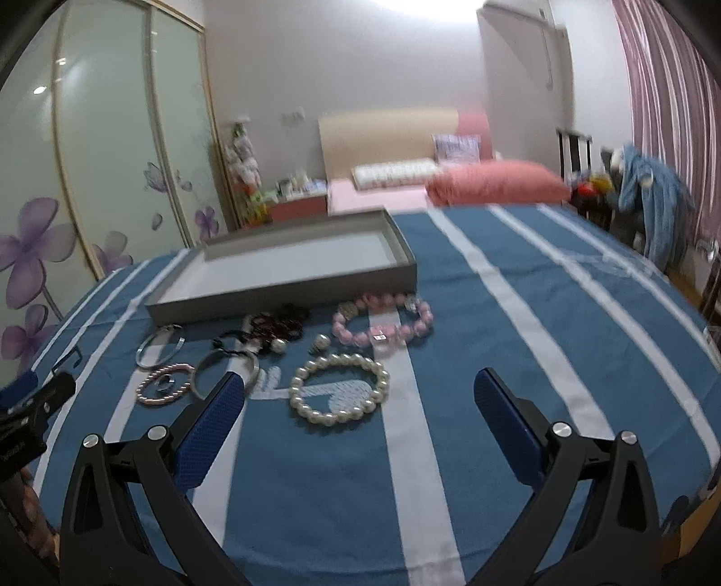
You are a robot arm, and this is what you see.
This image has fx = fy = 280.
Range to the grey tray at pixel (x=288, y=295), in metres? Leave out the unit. 0.27
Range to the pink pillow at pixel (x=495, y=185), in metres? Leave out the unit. 1.12
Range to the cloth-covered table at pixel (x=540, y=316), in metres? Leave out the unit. 0.22
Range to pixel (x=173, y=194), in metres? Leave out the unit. 1.35
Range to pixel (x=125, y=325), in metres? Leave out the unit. 0.30
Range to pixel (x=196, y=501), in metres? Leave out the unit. 0.12
